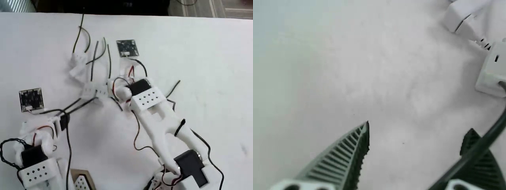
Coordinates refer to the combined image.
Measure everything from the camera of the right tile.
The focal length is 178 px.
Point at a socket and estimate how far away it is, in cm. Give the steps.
Location: (492, 73)
Edges: (490, 47), (490, 94)
Size in pixels = 94 − 47 = 47 px
Physical size ≈ 4.6 cm
Distance from the camera = focal length × physical size ÷ size in pixels = 178 × 4.6 ÷ 47 = 17.4 cm
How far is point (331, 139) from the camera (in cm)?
18.9
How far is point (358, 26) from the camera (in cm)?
22.4
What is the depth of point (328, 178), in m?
0.08
